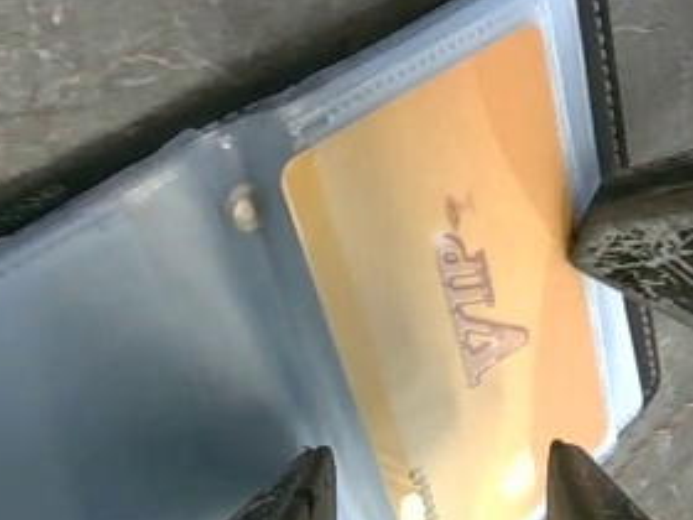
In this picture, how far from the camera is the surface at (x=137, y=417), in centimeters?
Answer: 12.9 centimeters
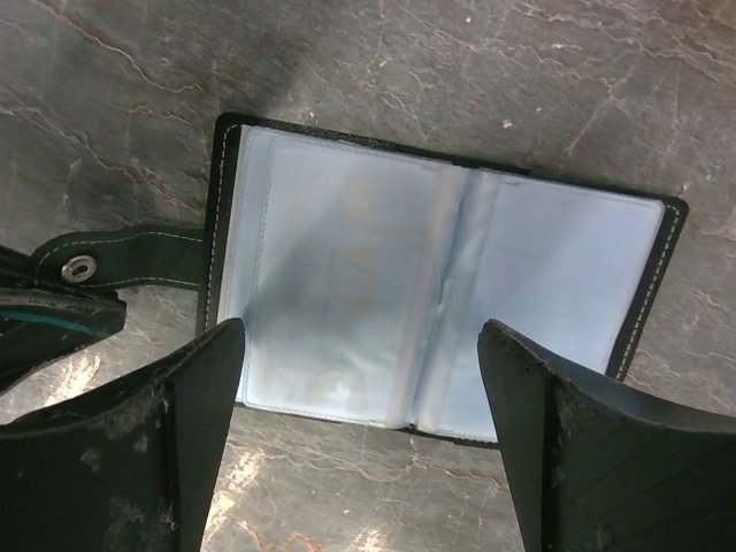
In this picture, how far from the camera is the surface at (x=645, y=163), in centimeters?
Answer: 15.0 centimeters
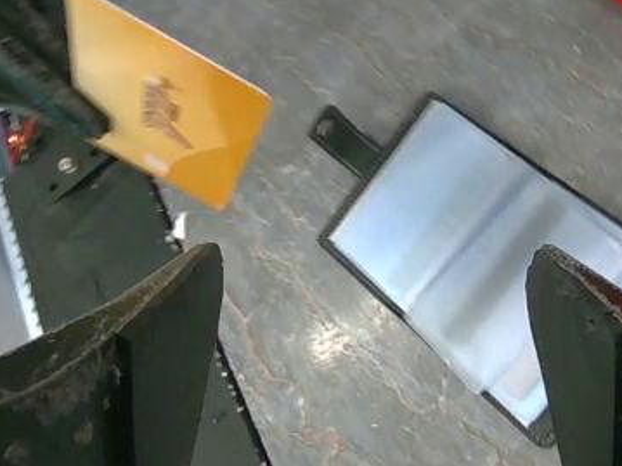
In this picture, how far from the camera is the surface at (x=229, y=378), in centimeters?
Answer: 39.6 centimeters
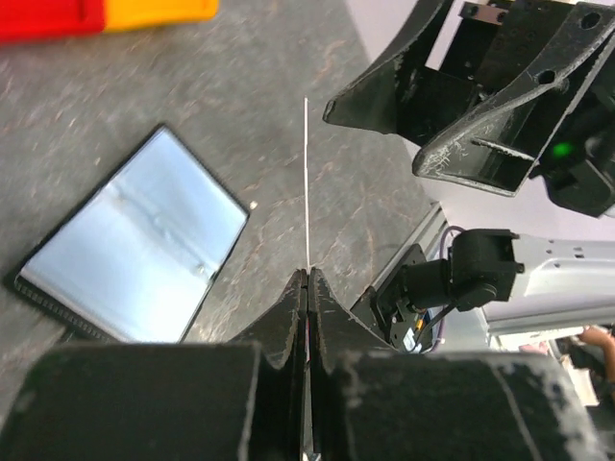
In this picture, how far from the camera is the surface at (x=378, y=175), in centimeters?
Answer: 58.2 centimeters
